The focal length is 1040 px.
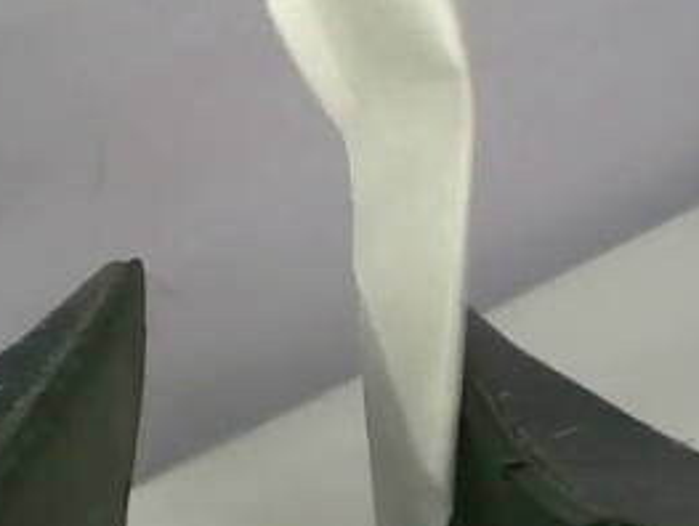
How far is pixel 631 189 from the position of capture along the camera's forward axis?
904 millimetres

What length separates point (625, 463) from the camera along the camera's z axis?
0.080 m

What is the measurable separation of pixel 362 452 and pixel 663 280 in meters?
0.275

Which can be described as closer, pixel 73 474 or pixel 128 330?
pixel 73 474

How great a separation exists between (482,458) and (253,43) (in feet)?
2.110

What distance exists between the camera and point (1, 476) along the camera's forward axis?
0.247ft

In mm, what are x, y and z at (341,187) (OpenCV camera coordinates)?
(-7, -57, 776)

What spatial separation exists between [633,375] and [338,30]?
0.650m

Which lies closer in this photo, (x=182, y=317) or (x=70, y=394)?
(x=70, y=394)

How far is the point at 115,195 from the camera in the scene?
697 millimetres

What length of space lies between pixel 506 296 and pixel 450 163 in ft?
2.588

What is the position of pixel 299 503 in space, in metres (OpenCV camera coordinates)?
(-0.034, 0.154, 0.688)

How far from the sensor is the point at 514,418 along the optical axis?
9.1cm

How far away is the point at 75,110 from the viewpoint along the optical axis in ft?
2.169

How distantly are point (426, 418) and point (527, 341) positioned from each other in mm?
691

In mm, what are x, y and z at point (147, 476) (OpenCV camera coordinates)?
(-154, 161, 796)

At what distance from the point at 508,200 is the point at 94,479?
76.4cm

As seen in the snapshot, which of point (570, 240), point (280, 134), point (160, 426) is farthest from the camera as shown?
point (570, 240)

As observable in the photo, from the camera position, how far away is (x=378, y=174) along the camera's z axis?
113 millimetres

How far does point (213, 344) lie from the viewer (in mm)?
779

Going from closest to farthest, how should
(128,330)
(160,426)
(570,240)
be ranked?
(128,330) < (160,426) < (570,240)

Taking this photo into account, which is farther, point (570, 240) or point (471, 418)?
point (570, 240)

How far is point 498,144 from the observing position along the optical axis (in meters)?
0.825
